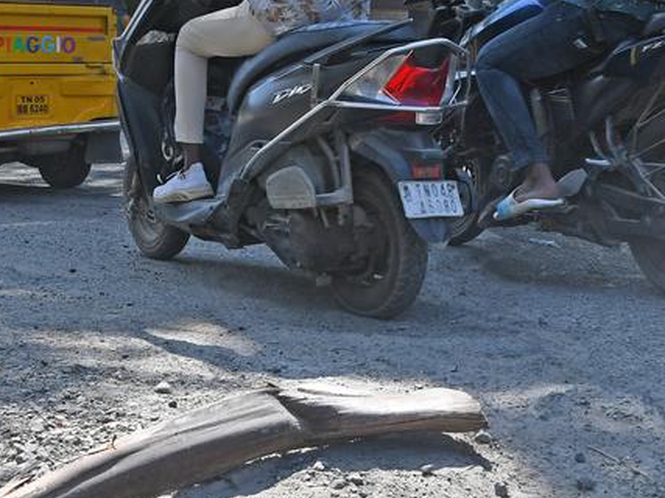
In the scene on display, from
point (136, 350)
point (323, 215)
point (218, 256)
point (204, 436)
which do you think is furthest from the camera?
point (218, 256)

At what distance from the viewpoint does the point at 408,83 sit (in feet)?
17.1

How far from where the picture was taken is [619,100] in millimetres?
5588

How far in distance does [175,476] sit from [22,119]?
6588 millimetres

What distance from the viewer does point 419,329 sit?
5250 millimetres

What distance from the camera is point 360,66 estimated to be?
5.36m

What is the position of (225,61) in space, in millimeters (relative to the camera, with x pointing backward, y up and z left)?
(-6326, 762, 435)

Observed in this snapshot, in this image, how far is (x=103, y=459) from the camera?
3.31m

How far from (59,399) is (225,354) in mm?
693

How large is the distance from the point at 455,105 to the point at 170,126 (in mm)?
1657

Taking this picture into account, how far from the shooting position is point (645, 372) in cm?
445

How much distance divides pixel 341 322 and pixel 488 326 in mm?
534

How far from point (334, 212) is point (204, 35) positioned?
103 cm

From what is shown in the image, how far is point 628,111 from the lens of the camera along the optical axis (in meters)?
5.64

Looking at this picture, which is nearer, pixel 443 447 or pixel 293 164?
pixel 443 447

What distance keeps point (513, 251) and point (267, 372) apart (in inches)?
105

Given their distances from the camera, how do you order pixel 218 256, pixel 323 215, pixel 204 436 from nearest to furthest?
pixel 204 436 < pixel 323 215 < pixel 218 256

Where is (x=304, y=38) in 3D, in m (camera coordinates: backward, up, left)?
(-5.73, 0.78, 0.10)

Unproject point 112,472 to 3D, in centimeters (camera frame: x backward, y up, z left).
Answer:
(-328, -48, 47)

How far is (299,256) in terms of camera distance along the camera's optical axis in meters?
5.58

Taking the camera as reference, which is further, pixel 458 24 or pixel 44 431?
pixel 458 24

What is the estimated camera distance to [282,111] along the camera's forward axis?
18.4 ft

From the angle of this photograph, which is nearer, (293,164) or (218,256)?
(293,164)
